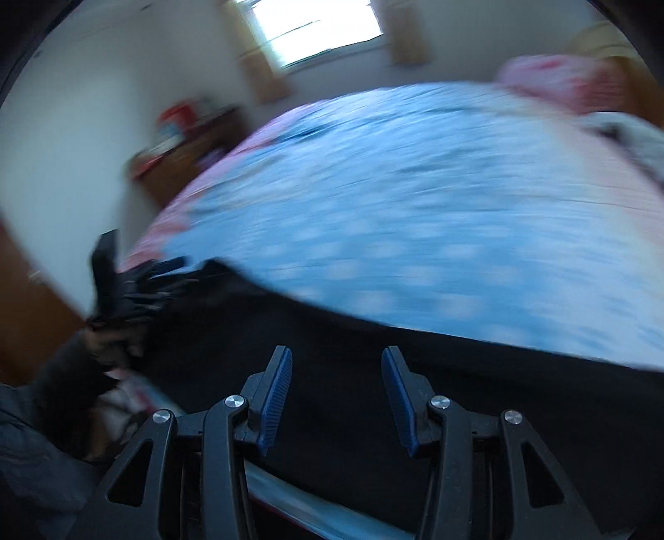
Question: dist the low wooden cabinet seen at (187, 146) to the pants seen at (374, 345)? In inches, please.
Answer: 88.3

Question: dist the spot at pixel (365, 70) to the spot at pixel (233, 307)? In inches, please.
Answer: 87.8

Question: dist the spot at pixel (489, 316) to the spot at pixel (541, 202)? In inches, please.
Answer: 9.1

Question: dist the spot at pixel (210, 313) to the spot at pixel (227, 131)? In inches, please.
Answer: 95.1

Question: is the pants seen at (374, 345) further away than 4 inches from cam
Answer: Yes.

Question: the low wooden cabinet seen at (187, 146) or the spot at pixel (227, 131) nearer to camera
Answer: low wooden cabinet seen at (187, 146)

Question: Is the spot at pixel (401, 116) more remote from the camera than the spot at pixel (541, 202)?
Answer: Yes.

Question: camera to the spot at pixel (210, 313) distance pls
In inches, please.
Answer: 13.2

